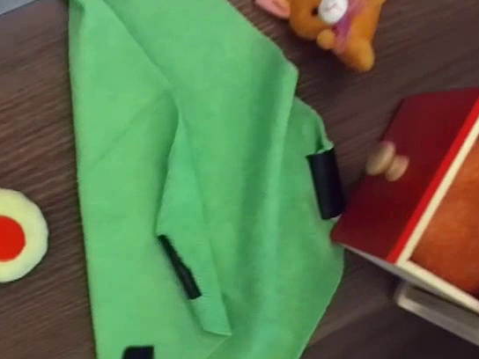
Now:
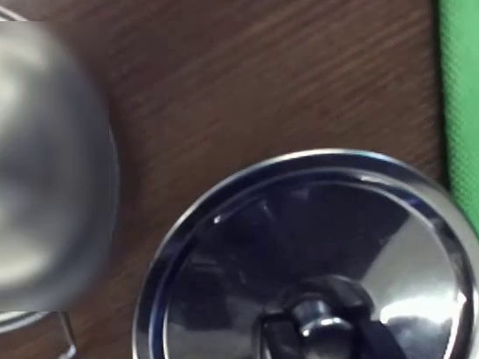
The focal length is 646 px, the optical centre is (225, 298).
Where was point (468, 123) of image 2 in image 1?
[107, 355]
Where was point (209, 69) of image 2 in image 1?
out of view
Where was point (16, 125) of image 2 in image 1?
out of view
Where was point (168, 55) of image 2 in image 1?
out of view
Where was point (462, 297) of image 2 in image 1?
out of view
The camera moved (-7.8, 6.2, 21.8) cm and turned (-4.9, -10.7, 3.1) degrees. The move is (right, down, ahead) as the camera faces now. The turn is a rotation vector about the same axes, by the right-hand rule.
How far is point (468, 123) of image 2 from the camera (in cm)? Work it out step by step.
Same point in image 1: (107, 355)
Lens distortion: small
With the camera's turn undone = (107, 355) rotated by (4.9, 10.7, -3.1) degrees = (231, 302)
Parallax in x = 231 - 468 = -237 px
Pixels from centre = 231 - 225 = 6 px
Depth = (focal length * move right - pixels from centre * move ahead) / parallax = (646 * (-7.8) - 6 * 21.8) / (-237) = (-5038.8 - 130.8) / (-237) = -5169.6 / (-237) = 21.8 cm
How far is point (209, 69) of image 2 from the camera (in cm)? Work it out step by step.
Same point in image 1: out of view, so can't triangulate
Depth by eye ≈ 21.4 cm
